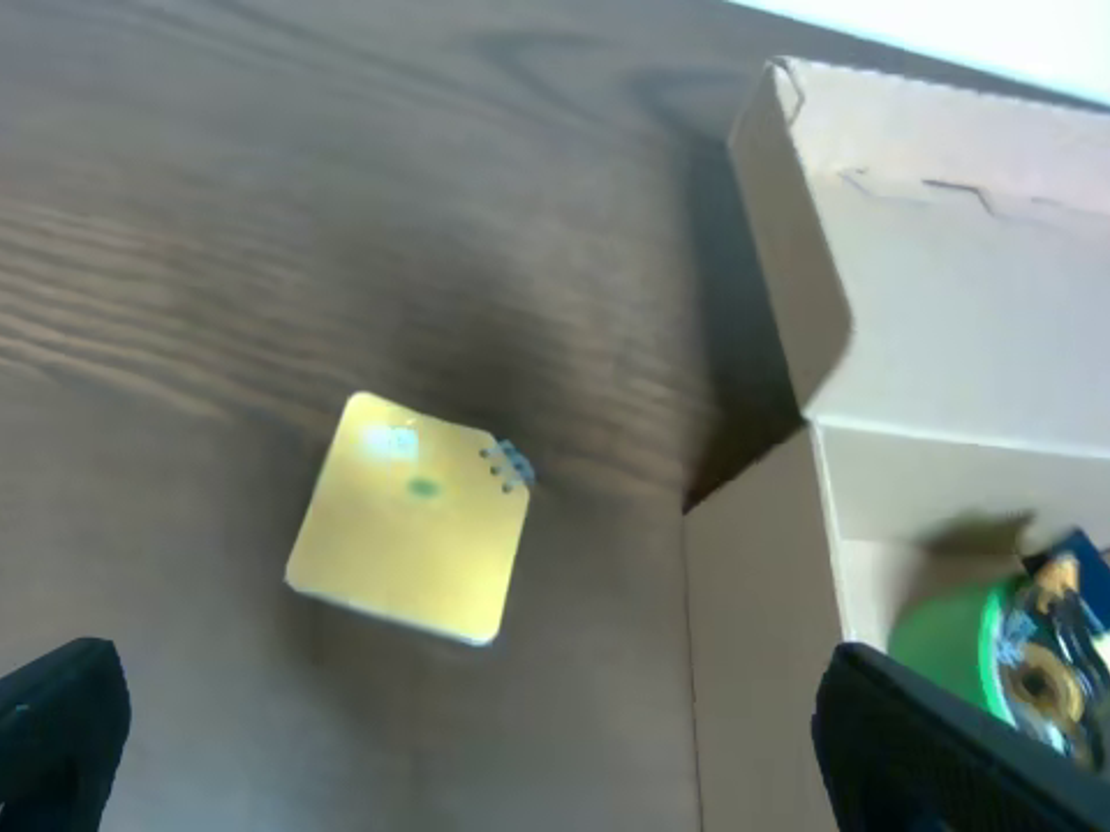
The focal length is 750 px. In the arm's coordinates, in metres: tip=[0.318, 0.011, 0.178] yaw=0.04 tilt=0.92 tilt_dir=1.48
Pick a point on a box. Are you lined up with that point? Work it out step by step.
Box: at (977, 220)
Spot straight below the gripper: (370, 742)
Gap right in the image ~ 0.218 m
Gap up in the image ~ 0.184 m
Image right, in the arm's axes = (cos(yaw), sin(yaw)) = (cos(0.04), sin(0.04)) = (0.999, 0.040)
Image up, in the arm's axes = (-sin(yaw), cos(yaw)) = (-0.040, 0.999)
Move = gap right * image right + gap up * image up = 0.218 * (0.999, 0.040) + 0.184 * (-0.040, 0.999) = (0.210, 0.193) m
Target = tip + move = (0.318, 0.011) + (0.210, 0.193) = (0.528, 0.204) m
Length of the move = sqrt(0.210**2 + 0.193**2) = 0.285 m
Lined up (within 0.02 m)? 0.285 >= 0.02, so no
